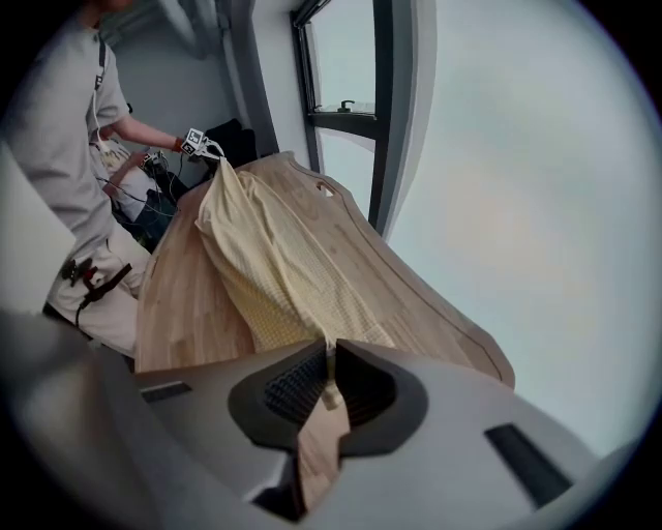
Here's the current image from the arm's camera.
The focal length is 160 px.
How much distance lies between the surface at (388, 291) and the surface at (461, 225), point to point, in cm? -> Going straight from the surface at (388, 291) to the surface at (461, 225) covers 45.6 cm.
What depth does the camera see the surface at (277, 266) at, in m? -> In camera coordinates, the surface at (277, 266) has a depth of 0.299 m.
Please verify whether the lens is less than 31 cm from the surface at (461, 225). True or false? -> false
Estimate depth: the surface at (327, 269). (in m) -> The depth of the surface at (327, 269) is 0.306 m.
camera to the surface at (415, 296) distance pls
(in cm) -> Relative to the camera, the surface at (415, 296) sits at a depth of 25.6 cm.
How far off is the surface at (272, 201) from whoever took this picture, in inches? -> The depth of the surface at (272, 201) is 19.0 in.
